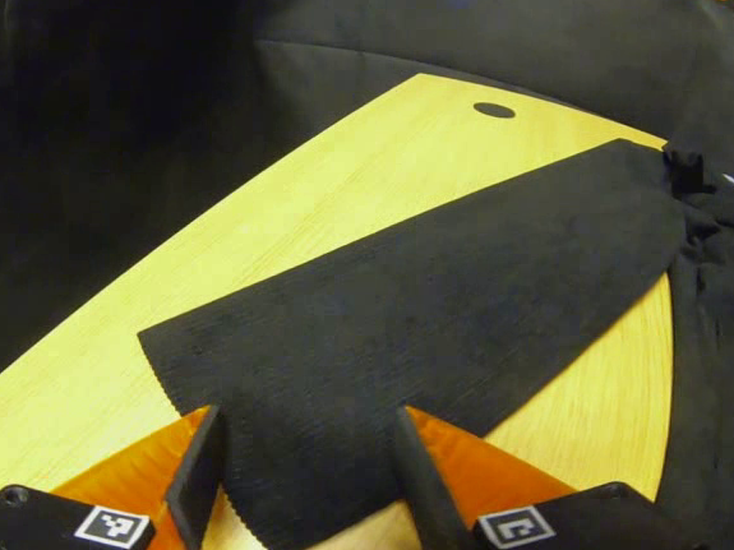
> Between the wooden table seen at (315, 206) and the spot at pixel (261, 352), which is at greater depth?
wooden table seen at (315, 206)
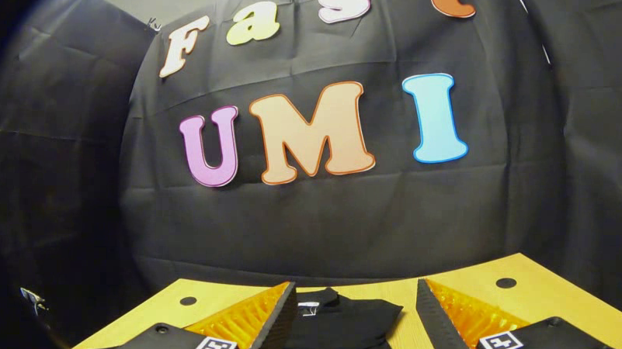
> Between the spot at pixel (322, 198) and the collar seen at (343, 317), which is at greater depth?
spot at pixel (322, 198)
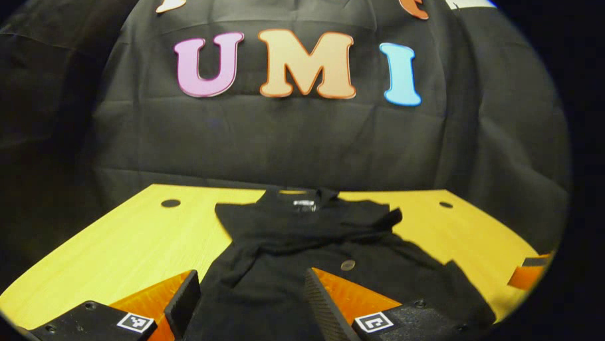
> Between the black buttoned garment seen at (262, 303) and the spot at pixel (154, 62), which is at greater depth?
spot at pixel (154, 62)
